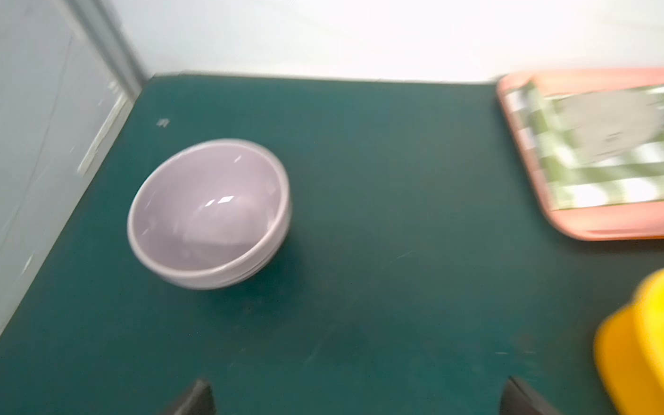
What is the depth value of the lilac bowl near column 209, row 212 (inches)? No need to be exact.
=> Close to 12 in.
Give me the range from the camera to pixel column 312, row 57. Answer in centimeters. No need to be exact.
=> Maybe 40 cm.
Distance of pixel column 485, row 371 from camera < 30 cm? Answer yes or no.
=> yes
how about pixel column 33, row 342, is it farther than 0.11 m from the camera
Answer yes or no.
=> yes
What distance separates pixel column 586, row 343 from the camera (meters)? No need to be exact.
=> About 0.22 m.
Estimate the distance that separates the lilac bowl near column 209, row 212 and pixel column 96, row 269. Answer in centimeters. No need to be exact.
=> It comes to 11 cm.
